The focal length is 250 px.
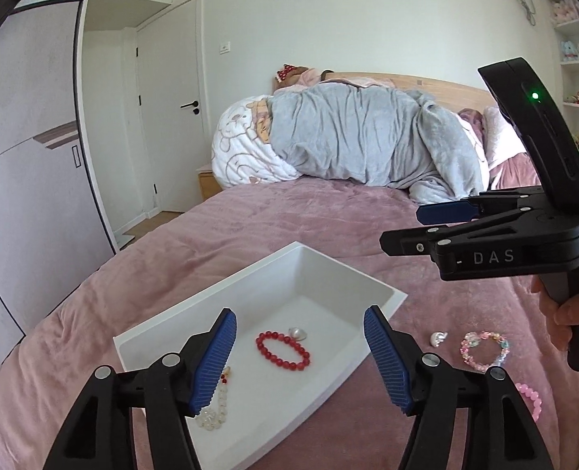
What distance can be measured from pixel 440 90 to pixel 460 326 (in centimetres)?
134.7

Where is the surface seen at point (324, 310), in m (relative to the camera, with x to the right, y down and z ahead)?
(0.055, 0.119, 0.375)

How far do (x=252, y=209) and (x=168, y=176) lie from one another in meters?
1.847

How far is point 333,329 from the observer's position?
34.1cm

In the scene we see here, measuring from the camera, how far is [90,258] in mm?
1235

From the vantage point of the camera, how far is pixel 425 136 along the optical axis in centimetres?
70.8

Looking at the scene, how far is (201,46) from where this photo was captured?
142.0 cm

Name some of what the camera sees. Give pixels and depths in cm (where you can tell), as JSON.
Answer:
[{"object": "rolled grey blanket", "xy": [368, 135], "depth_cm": 83.6}, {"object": "cartoon-print quilt", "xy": [238, 144], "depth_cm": 89.5}, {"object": "white tray", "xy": [392, 293], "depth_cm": 27.4}, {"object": "red bead bracelet", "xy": [283, 352]}, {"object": "pink bracelet", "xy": [531, 396]}, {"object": "pastel bracelet", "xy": [484, 350]}]

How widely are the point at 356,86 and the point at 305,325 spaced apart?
95.5 centimetres

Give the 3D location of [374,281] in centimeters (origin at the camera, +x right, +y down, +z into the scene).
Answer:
(10.5, 5.7, 29.2)

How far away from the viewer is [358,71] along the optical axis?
1193 mm

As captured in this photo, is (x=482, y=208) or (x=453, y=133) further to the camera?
(x=453, y=133)

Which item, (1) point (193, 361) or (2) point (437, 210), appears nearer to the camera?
(1) point (193, 361)

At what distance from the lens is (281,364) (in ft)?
0.954

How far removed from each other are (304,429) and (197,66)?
2.144 metres

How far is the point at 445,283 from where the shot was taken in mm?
381

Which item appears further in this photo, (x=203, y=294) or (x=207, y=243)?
(x=207, y=243)

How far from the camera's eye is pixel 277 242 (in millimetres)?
565
